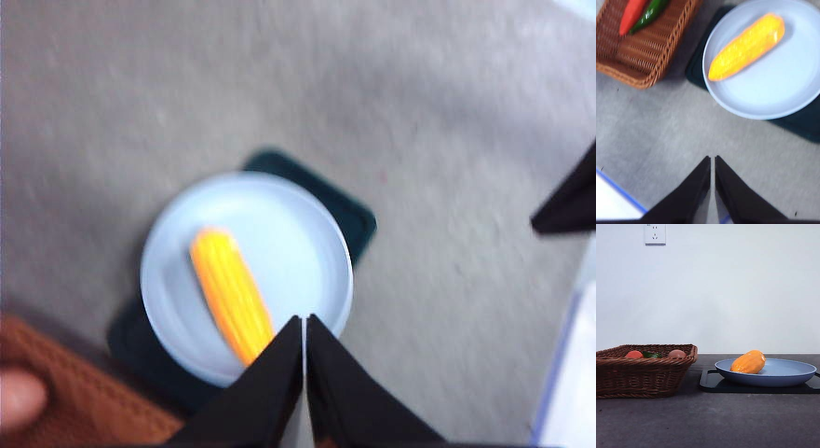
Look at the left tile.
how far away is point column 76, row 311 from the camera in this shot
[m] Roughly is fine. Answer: It's 0.40 m away.
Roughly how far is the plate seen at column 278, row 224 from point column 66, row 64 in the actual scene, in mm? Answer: roughly 331 mm
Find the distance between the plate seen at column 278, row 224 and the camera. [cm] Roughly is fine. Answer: It's 47 cm away.
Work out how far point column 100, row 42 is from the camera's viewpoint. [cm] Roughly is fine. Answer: Approximately 54 cm.
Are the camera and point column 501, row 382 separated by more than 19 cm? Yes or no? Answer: yes
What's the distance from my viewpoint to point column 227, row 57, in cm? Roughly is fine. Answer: Depth: 56 cm.
